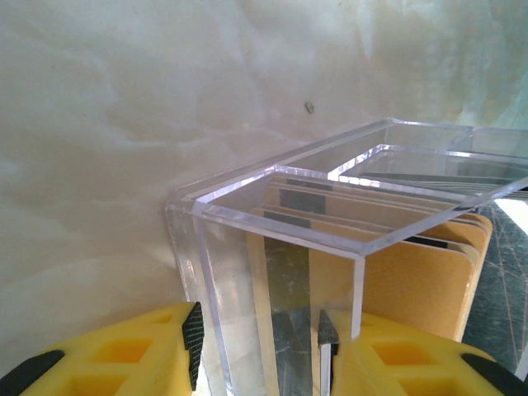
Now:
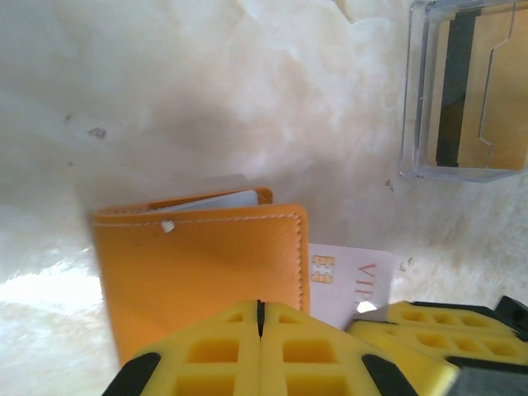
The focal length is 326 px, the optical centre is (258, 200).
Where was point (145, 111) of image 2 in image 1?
out of view
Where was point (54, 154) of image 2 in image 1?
out of view
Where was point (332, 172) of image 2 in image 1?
out of view
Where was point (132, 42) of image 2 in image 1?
out of view
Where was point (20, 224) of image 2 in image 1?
out of view
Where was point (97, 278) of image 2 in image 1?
out of view
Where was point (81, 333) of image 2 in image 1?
out of view
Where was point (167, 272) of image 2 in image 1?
out of view
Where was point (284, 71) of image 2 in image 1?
out of view
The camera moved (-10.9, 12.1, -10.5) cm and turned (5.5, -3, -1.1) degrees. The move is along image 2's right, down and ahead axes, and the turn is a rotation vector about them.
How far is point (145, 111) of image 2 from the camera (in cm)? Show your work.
Same point in image 1: out of view, so can't triangulate
Estimated depth ≈ 12.1 cm
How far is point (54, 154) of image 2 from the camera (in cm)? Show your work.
Same point in image 1: out of view, so can't triangulate
Estimated depth ≈ 10.8 cm
